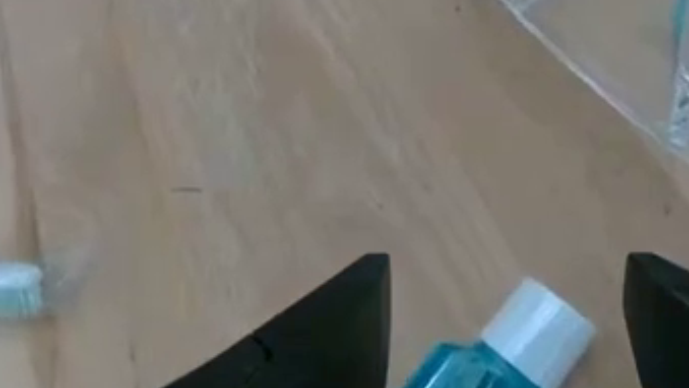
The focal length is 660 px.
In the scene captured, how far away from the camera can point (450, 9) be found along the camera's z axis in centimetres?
21.7

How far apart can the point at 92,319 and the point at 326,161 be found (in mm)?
89

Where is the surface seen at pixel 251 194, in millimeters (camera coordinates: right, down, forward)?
(-29, 0, 218)

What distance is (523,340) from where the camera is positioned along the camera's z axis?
0.496ft

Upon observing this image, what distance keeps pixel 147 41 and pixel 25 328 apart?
11.0cm

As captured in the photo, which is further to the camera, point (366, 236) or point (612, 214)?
point (366, 236)

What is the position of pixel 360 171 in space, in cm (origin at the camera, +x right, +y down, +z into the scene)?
(0.6, -0.7, 20.6)

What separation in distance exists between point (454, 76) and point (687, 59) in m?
0.070

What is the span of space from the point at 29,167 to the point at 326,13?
123 mm

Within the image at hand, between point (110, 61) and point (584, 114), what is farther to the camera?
point (110, 61)

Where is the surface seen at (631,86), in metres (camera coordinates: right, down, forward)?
(0.084, -0.032, 0.182)

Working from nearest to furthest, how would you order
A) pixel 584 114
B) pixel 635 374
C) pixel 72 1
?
pixel 635 374, pixel 584 114, pixel 72 1

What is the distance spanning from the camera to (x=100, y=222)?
23.7 centimetres

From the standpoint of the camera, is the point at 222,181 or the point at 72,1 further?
the point at 72,1

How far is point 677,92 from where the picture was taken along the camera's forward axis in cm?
17.6

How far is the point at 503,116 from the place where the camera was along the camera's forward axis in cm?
19.5

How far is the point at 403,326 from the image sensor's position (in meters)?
0.183

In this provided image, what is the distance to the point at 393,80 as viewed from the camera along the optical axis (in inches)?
8.45

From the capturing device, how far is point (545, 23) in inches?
7.89

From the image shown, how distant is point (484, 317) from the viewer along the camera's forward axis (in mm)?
175

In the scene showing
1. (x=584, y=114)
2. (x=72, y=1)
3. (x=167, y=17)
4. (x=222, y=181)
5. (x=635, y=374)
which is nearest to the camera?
(x=635, y=374)

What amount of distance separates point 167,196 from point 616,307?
14.8cm

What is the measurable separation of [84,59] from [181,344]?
12.8 cm
